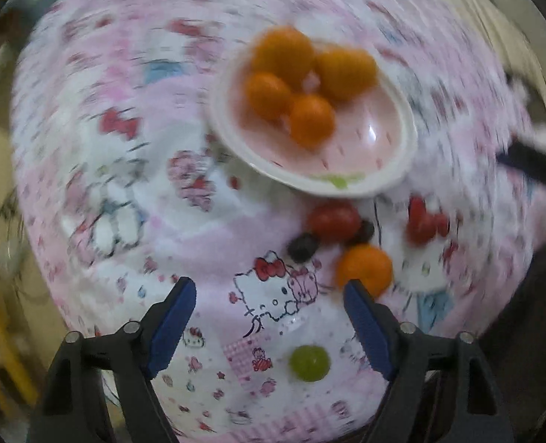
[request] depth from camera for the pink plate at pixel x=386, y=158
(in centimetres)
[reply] 18.2
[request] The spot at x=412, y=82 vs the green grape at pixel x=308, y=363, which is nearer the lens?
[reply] green grape at pixel x=308, y=363
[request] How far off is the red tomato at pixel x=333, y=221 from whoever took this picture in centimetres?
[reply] 16.3
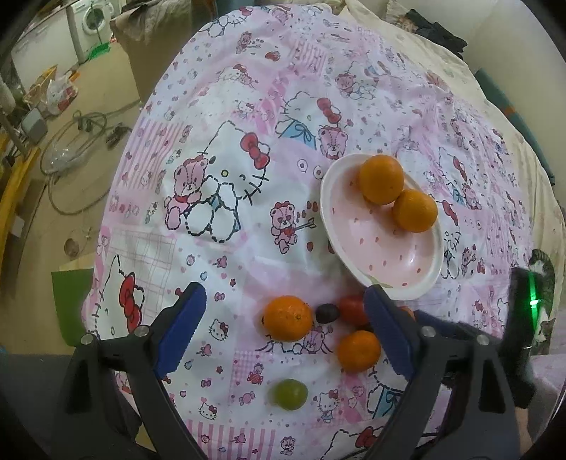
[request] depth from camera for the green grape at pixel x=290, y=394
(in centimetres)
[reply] 14.8
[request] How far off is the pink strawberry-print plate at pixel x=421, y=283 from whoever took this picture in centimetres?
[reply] 22.2
